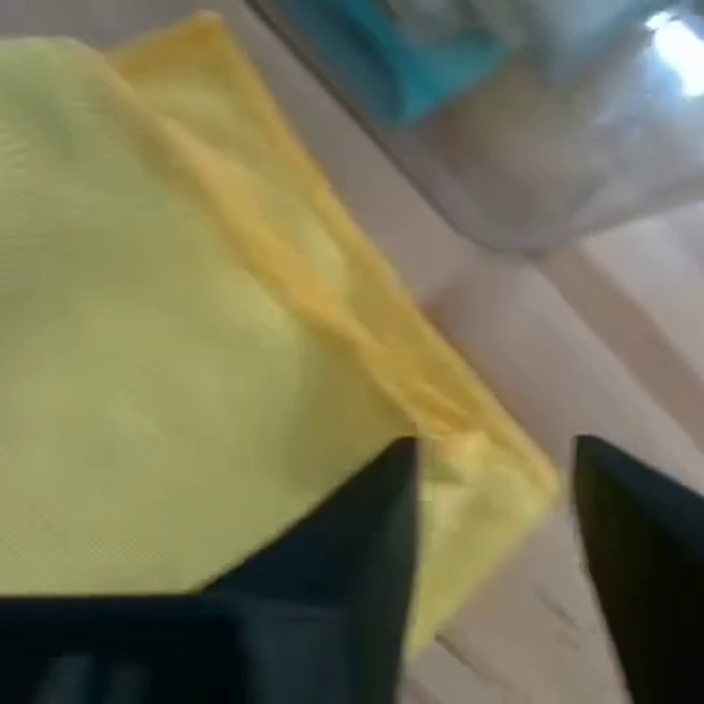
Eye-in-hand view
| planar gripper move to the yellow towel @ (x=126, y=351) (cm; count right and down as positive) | -7.9, -0.9 |
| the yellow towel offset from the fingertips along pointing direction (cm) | 3.2 |
